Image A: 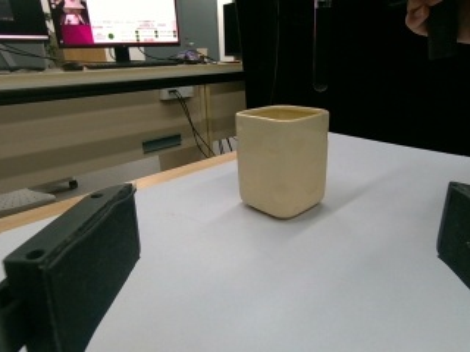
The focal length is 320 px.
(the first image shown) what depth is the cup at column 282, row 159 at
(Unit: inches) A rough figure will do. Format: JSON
{"answer_in": 12}

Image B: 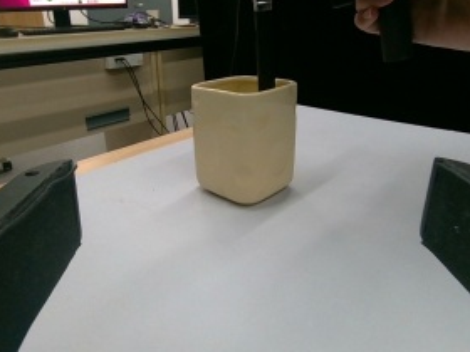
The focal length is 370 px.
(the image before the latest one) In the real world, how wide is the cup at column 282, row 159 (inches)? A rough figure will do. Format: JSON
{"answer_in": 4}

